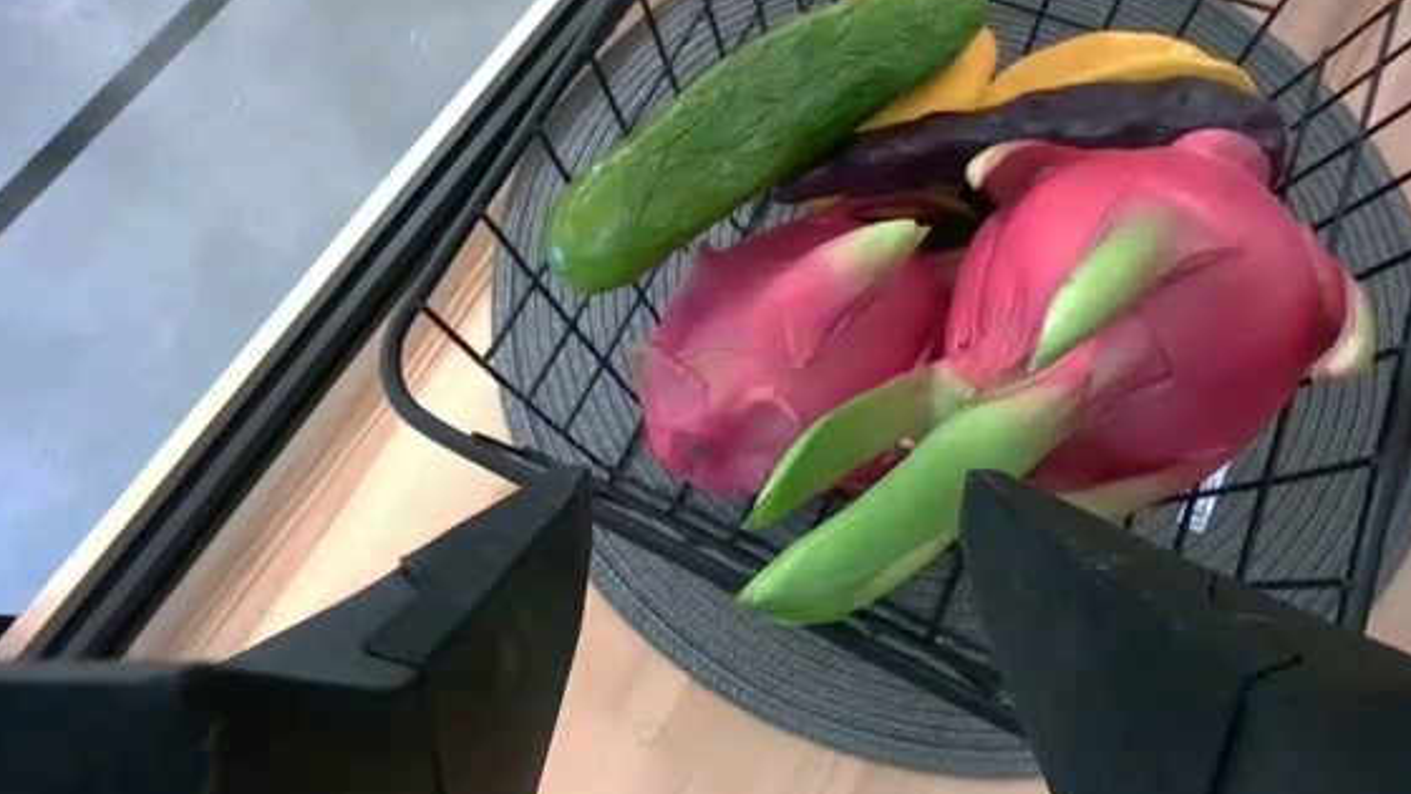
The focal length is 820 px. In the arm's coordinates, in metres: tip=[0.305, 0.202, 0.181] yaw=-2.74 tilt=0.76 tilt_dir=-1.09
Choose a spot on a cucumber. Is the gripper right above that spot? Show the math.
Cucumber: at (754, 119)
Going straight down, the gripper lands at: (794, 567)
Offset right in the picture ≈ -0.006 m
Offset up in the picture ≈ 0.131 m
Picture right, in the arm's axes = (cos(yaw), sin(yaw)) = (cos(-2.74), sin(-2.74)) = (-0.920, -0.391)
Picture up, in the arm's axes = (-sin(yaw), cos(yaw)) = (0.391, -0.920)
Move = offset right × picture right + offset up × picture up = -0.006 × (-0.920, -0.391) + 0.131 × (0.391, -0.920) = (0.057, -0.118) m
Goal = tip + move = (0.305, 0.202) + (0.057, -0.118) = (0.362, 0.084) m
Length of the move = √(0.057² + (-0.118)²) = 0.131 m
Lined up (within 0.02 m)? 0.131 ≥ 0.02, so no
